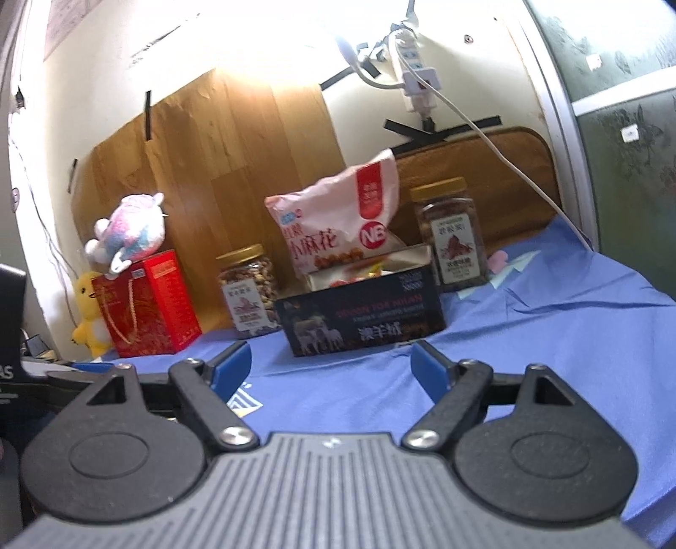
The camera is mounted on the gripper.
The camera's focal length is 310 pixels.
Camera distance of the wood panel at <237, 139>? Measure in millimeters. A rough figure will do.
Roughly 556 mm

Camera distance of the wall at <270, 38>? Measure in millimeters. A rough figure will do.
Roughly 498 mm

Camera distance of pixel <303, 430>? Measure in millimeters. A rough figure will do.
Roughly 246 mm

